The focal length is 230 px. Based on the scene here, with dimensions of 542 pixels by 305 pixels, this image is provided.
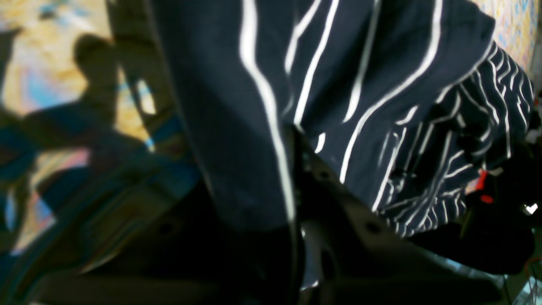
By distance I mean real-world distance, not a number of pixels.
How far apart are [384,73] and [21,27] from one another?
15.5 cm

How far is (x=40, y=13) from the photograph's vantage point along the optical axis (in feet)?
0.210

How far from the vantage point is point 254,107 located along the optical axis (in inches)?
3.05

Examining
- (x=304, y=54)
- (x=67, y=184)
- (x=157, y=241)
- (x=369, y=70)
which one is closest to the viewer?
(x=157, y=241)

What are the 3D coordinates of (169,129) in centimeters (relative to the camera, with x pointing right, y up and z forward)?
(-4.4, 1.1, 9.7)

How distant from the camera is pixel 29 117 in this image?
0.231 ft

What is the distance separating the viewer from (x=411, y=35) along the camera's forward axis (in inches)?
5.32

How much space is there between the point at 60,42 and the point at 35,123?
0.088 feet

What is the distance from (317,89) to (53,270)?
140mm

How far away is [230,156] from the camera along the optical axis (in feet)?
0.256

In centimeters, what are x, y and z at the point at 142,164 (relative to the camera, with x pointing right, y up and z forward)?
(-5.5, -0.4, 9.5)

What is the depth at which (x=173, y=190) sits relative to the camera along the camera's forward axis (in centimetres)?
10.7

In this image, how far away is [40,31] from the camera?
65 millimetres

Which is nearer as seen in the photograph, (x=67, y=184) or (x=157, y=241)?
(x=157, y=241)

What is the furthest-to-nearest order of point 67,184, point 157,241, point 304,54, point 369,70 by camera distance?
point 369,70 > point 304,54 > point 67,184 > point 157,241

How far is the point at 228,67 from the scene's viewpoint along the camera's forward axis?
0.075m

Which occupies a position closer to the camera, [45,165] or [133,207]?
[45,165]

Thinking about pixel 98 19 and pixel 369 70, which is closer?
pixel 98 19

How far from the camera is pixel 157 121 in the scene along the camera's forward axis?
93mm

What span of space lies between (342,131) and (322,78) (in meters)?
0.034

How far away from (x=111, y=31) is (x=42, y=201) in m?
0.064

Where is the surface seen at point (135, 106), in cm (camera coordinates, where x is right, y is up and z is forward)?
(-5.3, 1.8, 8.6)
